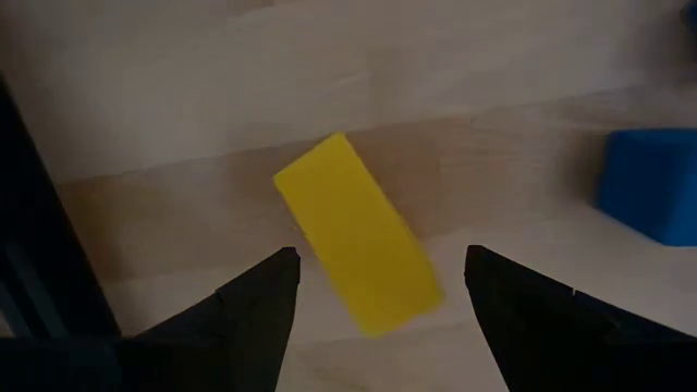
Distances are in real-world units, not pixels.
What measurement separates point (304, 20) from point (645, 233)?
0.411ft

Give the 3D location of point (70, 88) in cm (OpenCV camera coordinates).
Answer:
(-9.5, -3.7, 11.8)

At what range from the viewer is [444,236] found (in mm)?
136

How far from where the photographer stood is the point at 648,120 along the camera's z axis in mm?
120

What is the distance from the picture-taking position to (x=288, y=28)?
0.111m

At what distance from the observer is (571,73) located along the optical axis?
0.115 meters

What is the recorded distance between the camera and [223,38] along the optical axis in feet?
0.369

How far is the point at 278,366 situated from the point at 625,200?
0.394 feet

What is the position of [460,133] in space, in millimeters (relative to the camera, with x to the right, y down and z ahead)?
(38, -23, 122)

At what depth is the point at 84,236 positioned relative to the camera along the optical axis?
0.137 metres

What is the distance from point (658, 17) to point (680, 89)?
0.025 metres

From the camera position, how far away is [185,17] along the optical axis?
110 mm

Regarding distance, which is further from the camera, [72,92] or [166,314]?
[166,314]

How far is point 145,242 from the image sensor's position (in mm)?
138

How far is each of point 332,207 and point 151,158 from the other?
0.068 metres

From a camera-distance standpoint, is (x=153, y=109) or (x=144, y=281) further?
(x=144, y=281)

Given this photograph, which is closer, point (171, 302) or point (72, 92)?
point (72, 92)

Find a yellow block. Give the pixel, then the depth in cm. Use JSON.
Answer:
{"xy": [356, 233], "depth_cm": 11.7}
